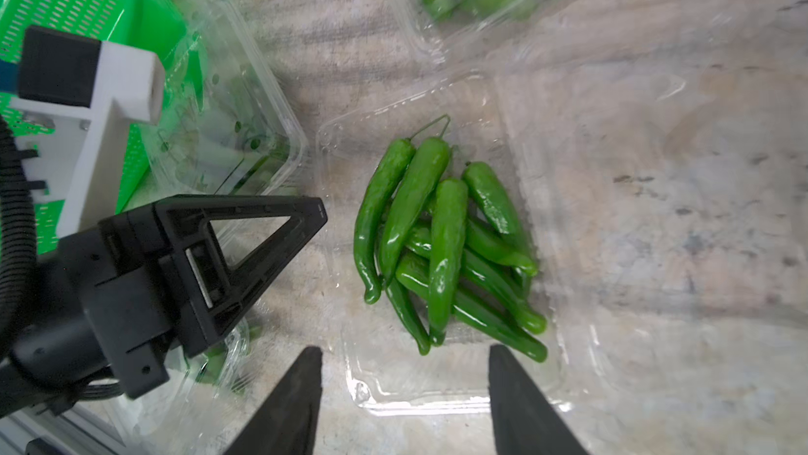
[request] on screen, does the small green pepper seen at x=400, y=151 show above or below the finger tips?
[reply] above
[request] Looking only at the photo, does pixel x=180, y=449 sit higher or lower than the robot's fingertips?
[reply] lower
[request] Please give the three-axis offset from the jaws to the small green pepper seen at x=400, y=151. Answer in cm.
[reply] left 0.4, then up 0.8, then forward 14.3
